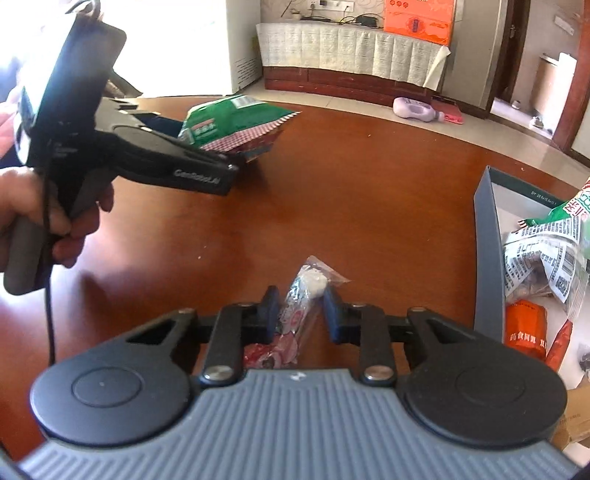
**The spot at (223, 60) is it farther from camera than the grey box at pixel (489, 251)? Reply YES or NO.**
YES

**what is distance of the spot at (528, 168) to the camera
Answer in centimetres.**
30.8 centimetres

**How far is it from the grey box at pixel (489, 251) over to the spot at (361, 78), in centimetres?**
169.7 centimetres

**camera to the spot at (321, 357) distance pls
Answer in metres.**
0.141 metres

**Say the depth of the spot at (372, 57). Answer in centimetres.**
140.3 centimetres

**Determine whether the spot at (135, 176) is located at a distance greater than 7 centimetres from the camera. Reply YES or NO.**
YES

